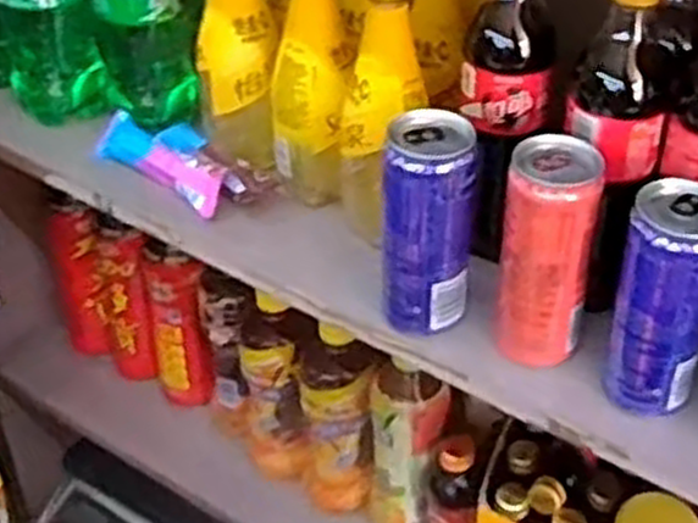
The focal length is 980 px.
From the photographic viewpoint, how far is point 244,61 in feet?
2.408

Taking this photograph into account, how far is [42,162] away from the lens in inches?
32.05

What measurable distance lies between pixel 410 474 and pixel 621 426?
28.6 cm

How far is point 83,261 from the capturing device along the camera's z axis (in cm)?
101.4

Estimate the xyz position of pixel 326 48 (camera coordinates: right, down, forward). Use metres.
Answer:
(-0.012, -0.150, 0.684)

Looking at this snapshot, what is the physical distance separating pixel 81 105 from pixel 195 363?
0.904ft

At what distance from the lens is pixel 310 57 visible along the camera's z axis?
2.254ft

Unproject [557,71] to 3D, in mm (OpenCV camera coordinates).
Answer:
(136, -124, 612)

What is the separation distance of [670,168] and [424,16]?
0.221 metres

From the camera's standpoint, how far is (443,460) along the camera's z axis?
0.819 metres

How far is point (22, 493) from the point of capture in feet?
3.926

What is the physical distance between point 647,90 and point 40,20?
1.613 feet

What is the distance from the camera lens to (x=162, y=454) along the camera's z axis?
992mm

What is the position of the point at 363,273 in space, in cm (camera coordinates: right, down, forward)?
(1.4, 0.7, 71.0)

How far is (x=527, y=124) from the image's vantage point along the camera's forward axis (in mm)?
632

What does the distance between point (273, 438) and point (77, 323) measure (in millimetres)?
260

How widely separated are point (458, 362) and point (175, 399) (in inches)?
17.99

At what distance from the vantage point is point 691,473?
0.559 meters
